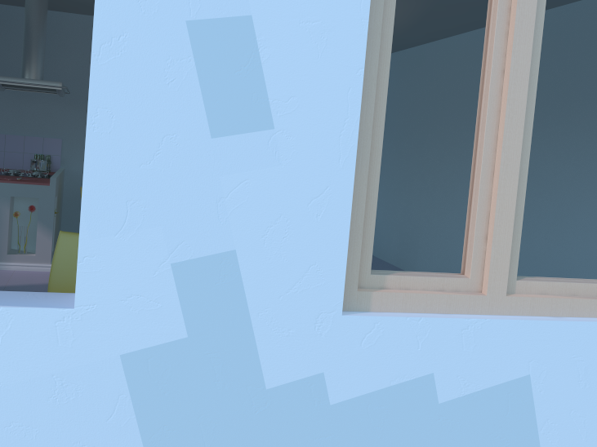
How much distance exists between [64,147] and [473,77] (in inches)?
173

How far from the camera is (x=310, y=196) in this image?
2074 millimetres

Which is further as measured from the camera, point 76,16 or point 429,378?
point 76,16

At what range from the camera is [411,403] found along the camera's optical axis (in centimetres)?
224

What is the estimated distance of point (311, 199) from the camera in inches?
81.8

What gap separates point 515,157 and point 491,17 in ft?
1.47

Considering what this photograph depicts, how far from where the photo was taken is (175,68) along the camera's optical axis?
1928 mm

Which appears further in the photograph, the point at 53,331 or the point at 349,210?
the point at 349,210

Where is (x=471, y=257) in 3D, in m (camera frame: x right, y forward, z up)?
(0.55, 2.33, -0.11)

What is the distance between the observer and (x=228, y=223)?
202cm

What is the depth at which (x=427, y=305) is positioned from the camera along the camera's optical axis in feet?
7.48

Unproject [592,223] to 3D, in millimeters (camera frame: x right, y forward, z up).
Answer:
(1956, 4868, 4)

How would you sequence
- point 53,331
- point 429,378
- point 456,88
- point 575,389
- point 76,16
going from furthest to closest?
point 76,16, point 456,88, point 575,389, point 429,378, point 53,331

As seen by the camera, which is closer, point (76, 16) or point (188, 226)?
point (188, 226)

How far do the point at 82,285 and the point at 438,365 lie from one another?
3.58 ft

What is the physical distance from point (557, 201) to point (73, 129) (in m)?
5.19

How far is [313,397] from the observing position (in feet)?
7.05

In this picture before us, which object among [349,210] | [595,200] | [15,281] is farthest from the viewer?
[15,281]

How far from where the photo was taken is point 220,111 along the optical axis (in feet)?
6.48

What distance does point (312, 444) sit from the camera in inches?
85.2

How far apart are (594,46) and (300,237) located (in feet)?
13.0

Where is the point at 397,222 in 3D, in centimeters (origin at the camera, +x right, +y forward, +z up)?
(113, 831, 2)

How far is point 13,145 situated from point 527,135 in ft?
21.9
